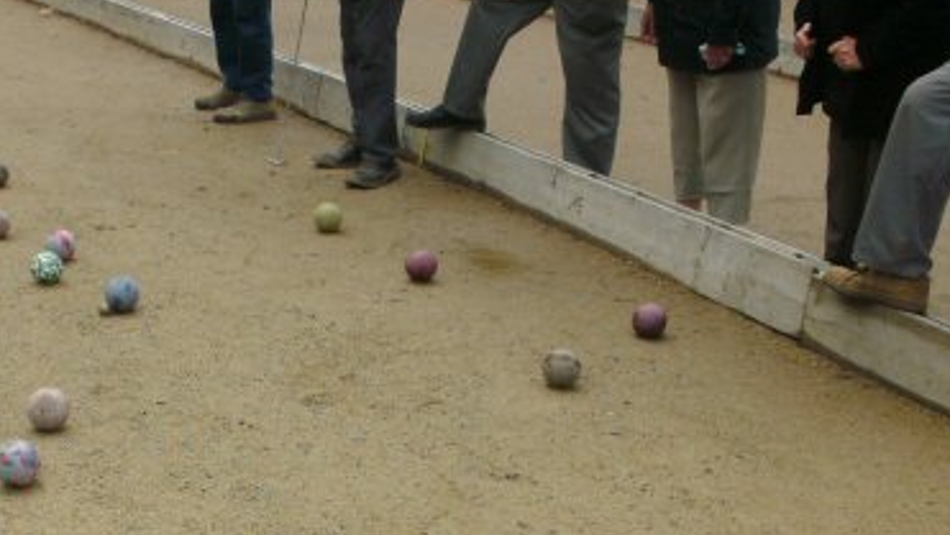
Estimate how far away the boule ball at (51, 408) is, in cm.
493.0
